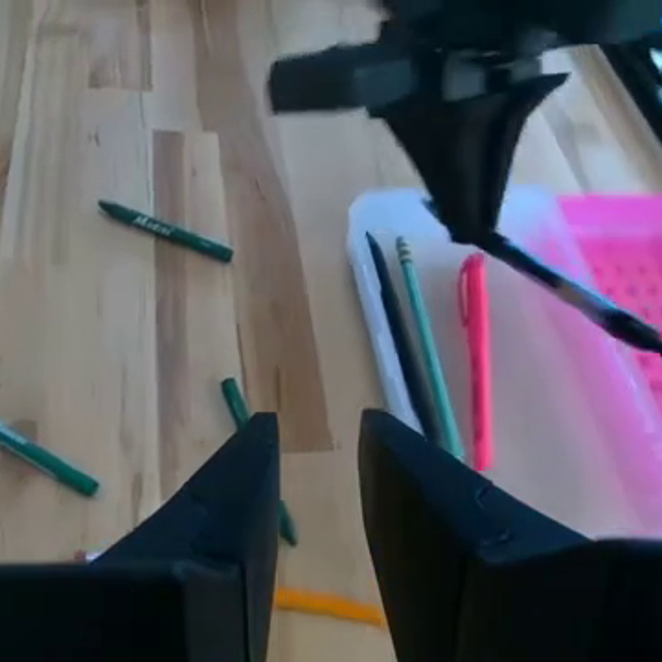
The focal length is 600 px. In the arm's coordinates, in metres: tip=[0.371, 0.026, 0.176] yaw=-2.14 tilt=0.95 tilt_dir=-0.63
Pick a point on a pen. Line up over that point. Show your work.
Pen: pixel (475, 300)
Where the gripper would land: (245, 608)
Error right in the picture ≈ 0.133 m
Error up in the picture ≈ 0.168 m
Picture right, in the arm's axes = (cos(yaw), sin(yaw)) = (cos(-2.14), sin(-2.14)) = (-0.539, -0.842)
Picture up, in the arm's axes = (-sin(yaw), cos(yaw)) = (0.842, -0.539)
Move = error right × picture right + error up × picture up = 0.133 × (-0.539, -0.842) + 0.168 × (0.842, -0.539) = (0.070, -0.203) m
Target = tip + move = (0.371, 0.026) + (0.070, -0.203) = (0.441, -0.177) m
Distance to move = √(0.070² + (-0.203)²) = 0.215 m
Already lined up (within 0.02 m)? 0.215 ≥ 0.02, so no
